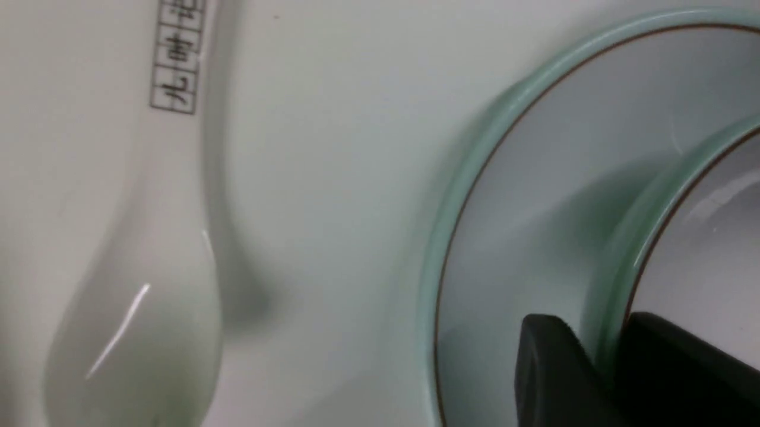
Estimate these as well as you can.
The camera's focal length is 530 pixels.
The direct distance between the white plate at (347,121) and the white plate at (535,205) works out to 0.05 m.
